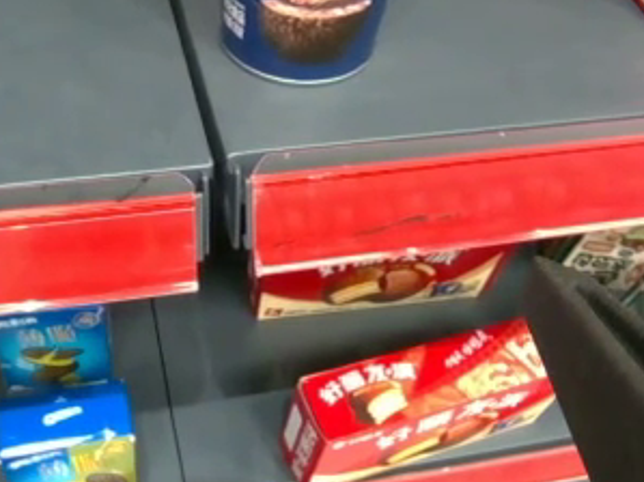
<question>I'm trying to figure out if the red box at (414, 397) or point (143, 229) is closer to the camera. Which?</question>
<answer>point (143, 229)</answer>
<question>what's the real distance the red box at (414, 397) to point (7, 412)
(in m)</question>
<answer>0.312</answer>
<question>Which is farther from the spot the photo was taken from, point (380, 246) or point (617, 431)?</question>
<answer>point (380, 246)</answer>
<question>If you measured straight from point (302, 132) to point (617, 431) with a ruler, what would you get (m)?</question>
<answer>0.189</answer>
